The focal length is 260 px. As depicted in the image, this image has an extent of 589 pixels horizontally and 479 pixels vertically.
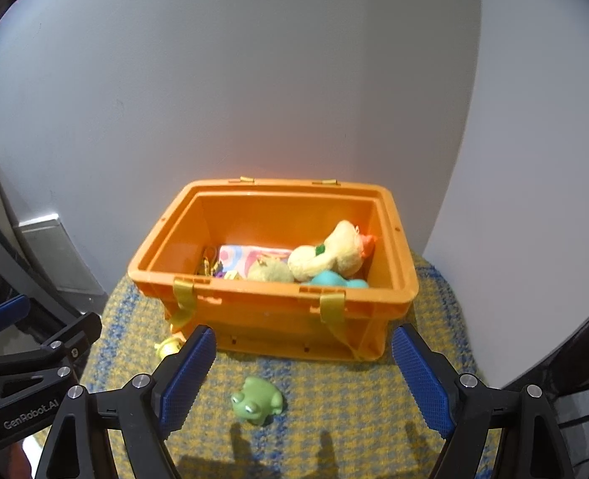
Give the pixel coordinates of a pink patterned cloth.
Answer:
(250, 255)

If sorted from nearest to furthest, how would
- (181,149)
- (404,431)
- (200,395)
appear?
1. (404,431)
2. (200,395)
3. (181,149)

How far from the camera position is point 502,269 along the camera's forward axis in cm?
27.2

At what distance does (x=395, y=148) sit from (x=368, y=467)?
0.467 metres

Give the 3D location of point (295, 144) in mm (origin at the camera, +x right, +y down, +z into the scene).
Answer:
(1, -157, 407)

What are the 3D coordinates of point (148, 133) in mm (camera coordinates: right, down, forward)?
(-266, -195, 385)

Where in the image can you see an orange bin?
(275,313)

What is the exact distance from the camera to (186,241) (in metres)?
0.348

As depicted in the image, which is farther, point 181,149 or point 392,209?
point 181,149

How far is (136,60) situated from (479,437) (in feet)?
1.771

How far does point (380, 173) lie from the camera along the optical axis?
1.408 feet

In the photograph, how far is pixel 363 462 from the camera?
7.92 inches

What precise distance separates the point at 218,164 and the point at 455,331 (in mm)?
485

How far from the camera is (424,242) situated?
20.52 inches

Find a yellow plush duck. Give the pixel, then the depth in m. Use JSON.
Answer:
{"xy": [334, 255], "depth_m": 0.350}

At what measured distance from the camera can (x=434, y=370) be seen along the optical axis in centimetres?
7.5

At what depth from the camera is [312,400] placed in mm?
268

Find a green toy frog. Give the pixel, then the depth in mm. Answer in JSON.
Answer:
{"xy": [258, 399], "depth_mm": 249}

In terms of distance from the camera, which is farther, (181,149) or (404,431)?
(181,149)

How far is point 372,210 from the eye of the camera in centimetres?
36.6

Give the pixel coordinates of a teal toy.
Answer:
[334, 280]

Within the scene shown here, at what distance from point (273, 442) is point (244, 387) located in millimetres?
77
